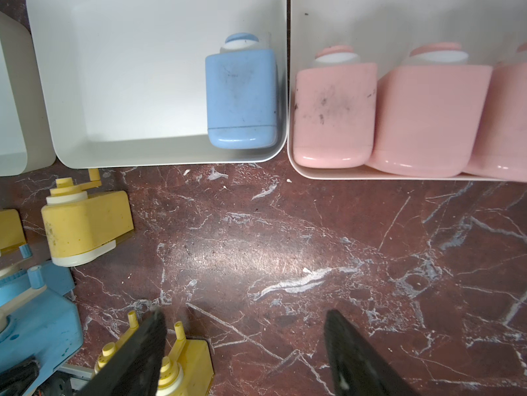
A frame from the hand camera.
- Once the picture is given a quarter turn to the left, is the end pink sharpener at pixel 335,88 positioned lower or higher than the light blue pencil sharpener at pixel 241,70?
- Higher
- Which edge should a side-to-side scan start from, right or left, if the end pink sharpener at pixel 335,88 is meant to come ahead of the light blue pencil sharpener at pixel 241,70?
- Right
